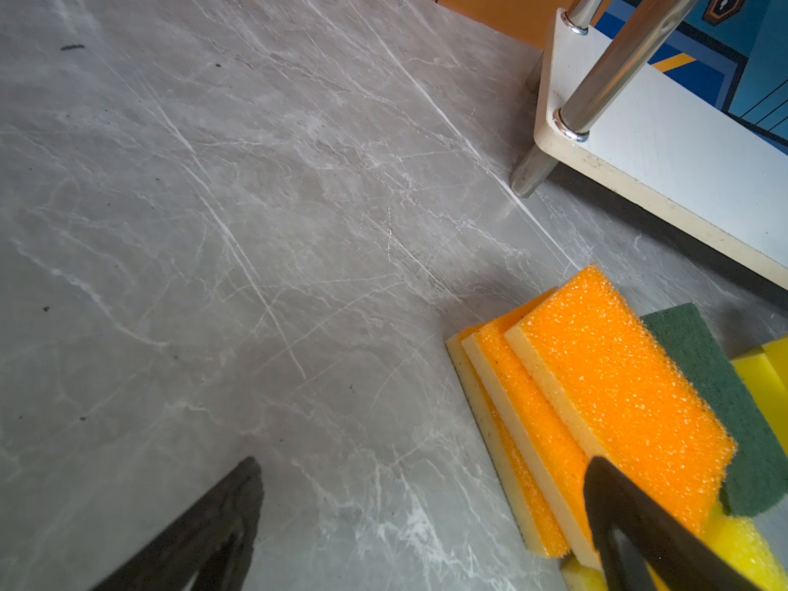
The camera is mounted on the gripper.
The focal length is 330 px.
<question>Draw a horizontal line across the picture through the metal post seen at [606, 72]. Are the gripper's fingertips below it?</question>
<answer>yes</answer>
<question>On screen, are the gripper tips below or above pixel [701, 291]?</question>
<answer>below</answer>
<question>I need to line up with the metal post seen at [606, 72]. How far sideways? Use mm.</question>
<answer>right by 117 millimetres</answer>
